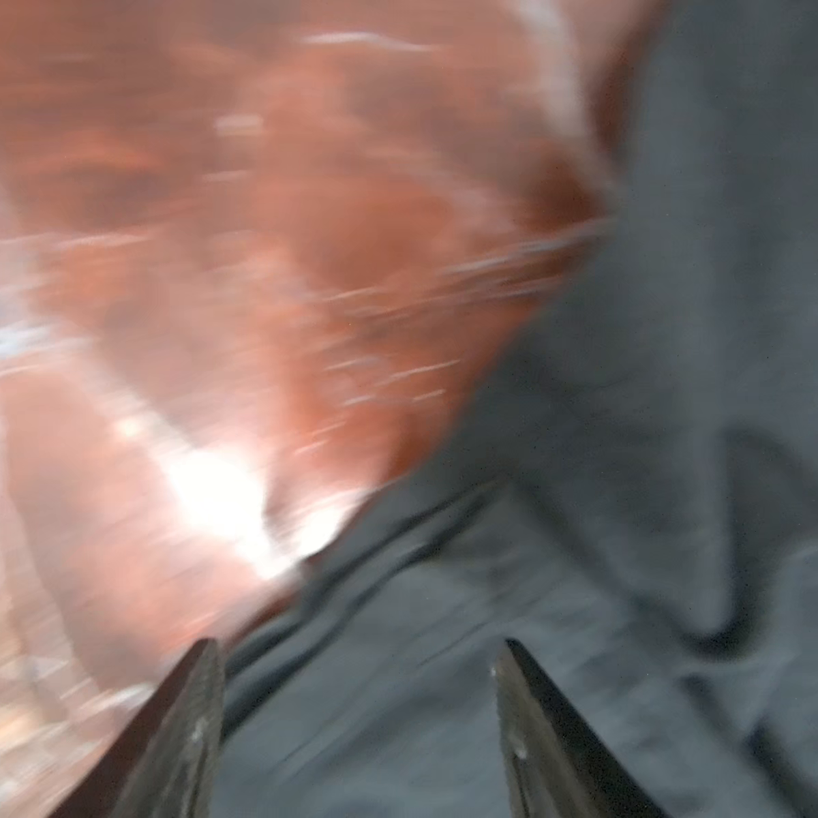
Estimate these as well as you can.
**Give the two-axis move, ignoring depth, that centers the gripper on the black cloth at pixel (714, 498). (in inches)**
Right: 3.3 inches, then up: 0.9 inches

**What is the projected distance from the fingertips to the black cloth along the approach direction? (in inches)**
1.0 inches

